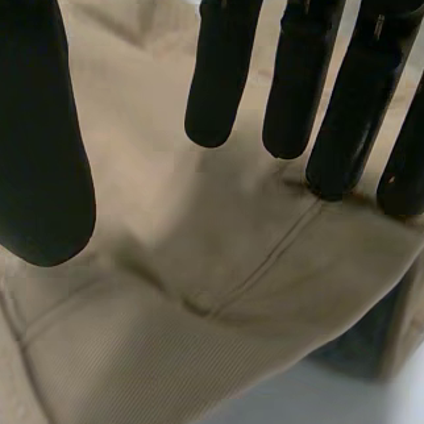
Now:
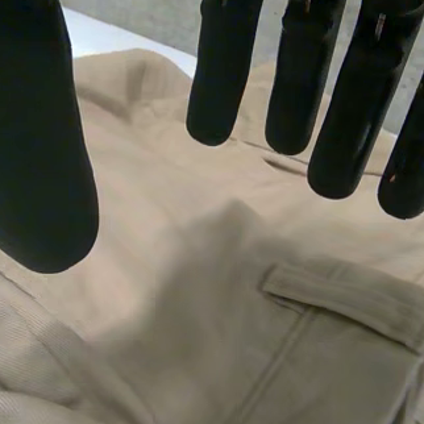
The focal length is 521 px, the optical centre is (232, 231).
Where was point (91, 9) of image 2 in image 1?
out of view
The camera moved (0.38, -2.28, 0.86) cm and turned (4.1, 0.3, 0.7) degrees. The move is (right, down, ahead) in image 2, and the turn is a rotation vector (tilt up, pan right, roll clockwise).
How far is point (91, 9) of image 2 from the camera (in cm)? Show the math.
In image 1: out of view, so can't triangulate
Depth ≈ 82.2 cm
